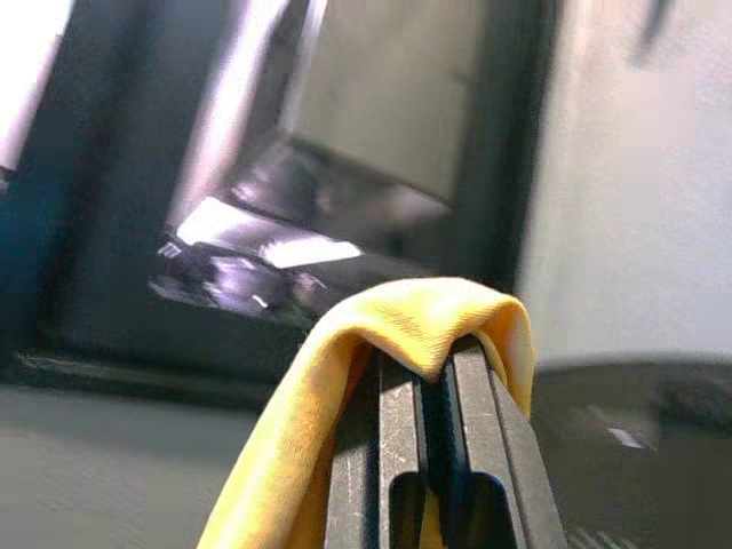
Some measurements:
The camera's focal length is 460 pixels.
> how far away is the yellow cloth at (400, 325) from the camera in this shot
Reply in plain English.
The distance between the lens and the yellow cloth at (400, 325) is 8.0 cm.
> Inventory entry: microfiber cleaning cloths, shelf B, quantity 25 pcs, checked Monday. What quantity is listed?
25 pcs
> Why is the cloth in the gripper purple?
The cloth in the gripper isn't purple; it is yellow.
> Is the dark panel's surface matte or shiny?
It is shiny, with bright reflections showing in it.
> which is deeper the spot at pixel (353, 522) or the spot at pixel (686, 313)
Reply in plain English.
Comparing the spot at pixel (353, 522) with the spot at pixel (686, 313), the object at greater depth is the spot at pixel (686, 313).
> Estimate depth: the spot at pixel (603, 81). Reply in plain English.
In this image, the depth of the spot at pixel (603, 81) is roughly 70.2 cm.
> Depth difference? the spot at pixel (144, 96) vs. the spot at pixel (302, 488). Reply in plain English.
The offset in depth of the spot at pixel (144, 96) relative to the spot at pixel (302, 488) is 45.0 cm.
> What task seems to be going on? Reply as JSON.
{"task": "wiping a glossy panel or window with a cloth"}
